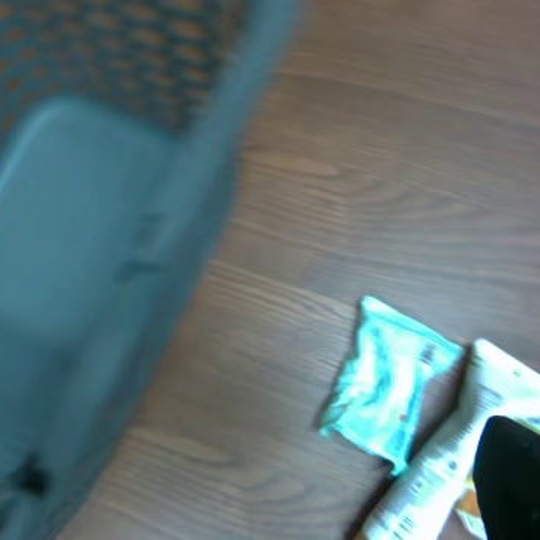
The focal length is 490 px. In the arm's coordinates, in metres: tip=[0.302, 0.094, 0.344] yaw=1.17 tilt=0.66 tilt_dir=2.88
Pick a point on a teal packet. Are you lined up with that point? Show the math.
Teal packet: pixel (404, 353)
Going straight down, the gripper lands at: (252, 387)
Gap right in the picture ~ 0.126 m
Gap up in the picture ~ 0.029 m
Picture right, in the arm's axes = (cos(yaw), sin(yaw)) = (cos(1.17), sin(1.17)) = (0.390, 0.921)
Picture up, in the arm's axes = (-sin(yaw), cos(yaw)) = (-0.921, 0.390)
Move = gap right * picture right + gap up * picture up = 0.126 * (0.390, 0.921) + 0.029 * (-0.921, 0.390) = (0.022, 0.127) m
Goal = tip + move = (0.302, 0.094) + (0.022, 0.127) = (0.324, 0.221) m
Length of the move = sqrt(0.022**2 + 0.127**2) = 0.129 m
Lined up (within 0.02 m)? 0.129 >= 0.02, so no
